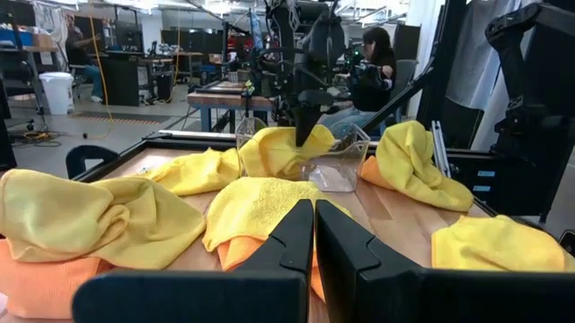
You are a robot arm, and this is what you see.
Operator: Need to align with the orange cloth at (39, 283): what's my horizontal and vertical correction, in cm? Return JSON. Count right and up as positive.
Robot: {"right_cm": -23.9, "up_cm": -13.7}
Operator: The yellow towel at (117, 220) within 20 cm of the fingers' ends? Return JSON.
Robot: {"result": false}
Operator: Is the orange cloth at (39, 283) beyond where the jaws end up after a 20 cm advance along their pointing direction? Return JSON.
Robot: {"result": false}
